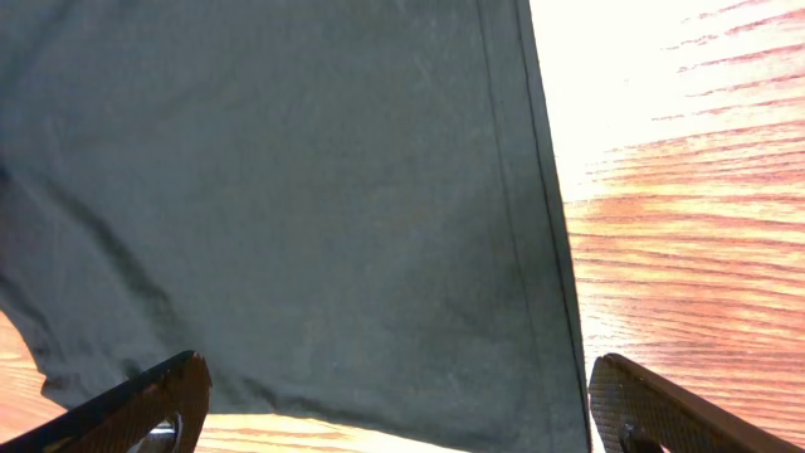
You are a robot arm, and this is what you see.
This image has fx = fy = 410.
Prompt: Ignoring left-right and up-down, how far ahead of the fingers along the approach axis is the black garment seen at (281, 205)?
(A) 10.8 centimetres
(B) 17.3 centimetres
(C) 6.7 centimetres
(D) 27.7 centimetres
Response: B

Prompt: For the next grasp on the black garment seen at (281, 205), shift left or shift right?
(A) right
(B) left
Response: B

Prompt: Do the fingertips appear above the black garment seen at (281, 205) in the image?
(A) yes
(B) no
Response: B

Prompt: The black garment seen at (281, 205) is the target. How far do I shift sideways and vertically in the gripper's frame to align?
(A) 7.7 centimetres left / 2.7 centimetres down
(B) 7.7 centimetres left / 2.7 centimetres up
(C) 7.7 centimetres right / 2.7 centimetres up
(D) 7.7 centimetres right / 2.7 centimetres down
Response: A

